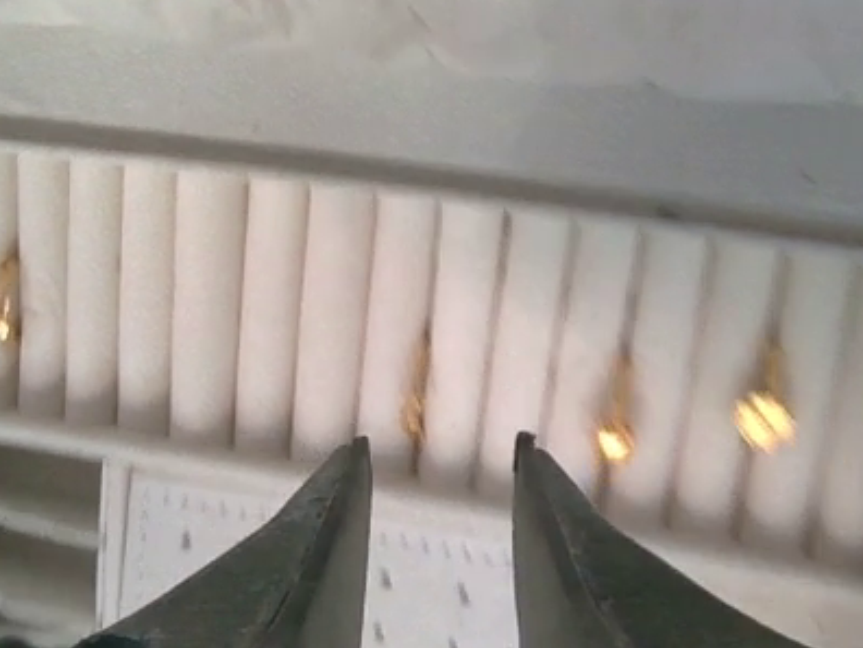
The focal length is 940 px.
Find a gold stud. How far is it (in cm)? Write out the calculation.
Pixel: (3, 291)
Opposite edges: (1, 261), (4, 344)
Size in the image = √((4 - 1)² + (344 - 261)²) = 83 px
Physical size ≈ 1.8 cm
Distance from the camera = focal length × physical size / size in the image = 940 × 1.8 / 83 = 20.4 cm
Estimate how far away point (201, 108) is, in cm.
17.8
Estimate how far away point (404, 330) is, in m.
0.19
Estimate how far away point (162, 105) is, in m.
0.18
